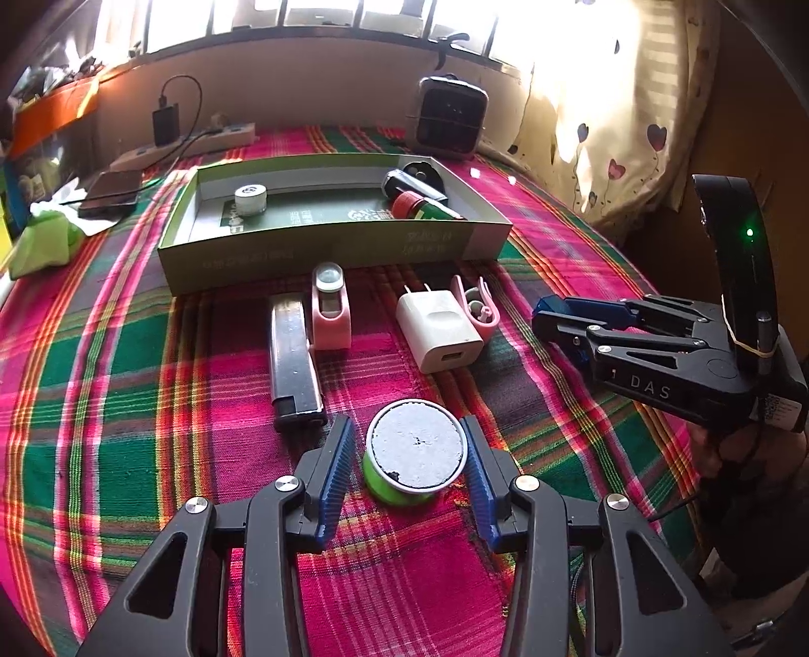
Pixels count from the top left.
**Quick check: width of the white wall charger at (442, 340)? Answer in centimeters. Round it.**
3 cm

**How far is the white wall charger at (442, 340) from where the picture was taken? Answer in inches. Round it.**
6 in

